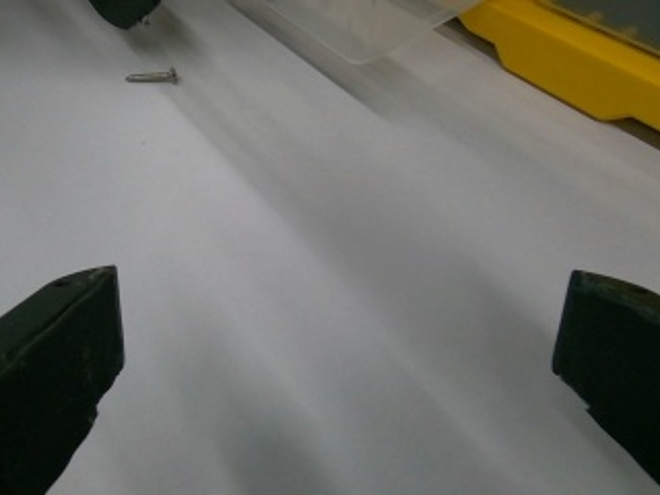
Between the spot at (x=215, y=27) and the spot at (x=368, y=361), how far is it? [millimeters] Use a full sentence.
Measured point to point, the spot at (x=368, y=361) and the spot at (x=215, y=27) are 191 millimeters apart.

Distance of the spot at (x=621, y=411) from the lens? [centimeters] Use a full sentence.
The spot at (x=621, y=411) sits 8.0 centimeters from the camera.

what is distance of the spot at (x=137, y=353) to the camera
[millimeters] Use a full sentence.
In this image, the depth of the spot at (x=137, y=353) is roughly 133 millimeters.

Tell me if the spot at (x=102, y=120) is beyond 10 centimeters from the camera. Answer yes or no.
yes

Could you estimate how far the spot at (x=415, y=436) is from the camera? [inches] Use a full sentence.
In camera coordinates, the spot at (x=415, y=436) has a depth of 4.9 inches.

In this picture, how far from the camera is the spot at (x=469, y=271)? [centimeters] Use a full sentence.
Along the camera's viewing axis, the spot at (x=469, y=271) is 15.5 centimeters out.

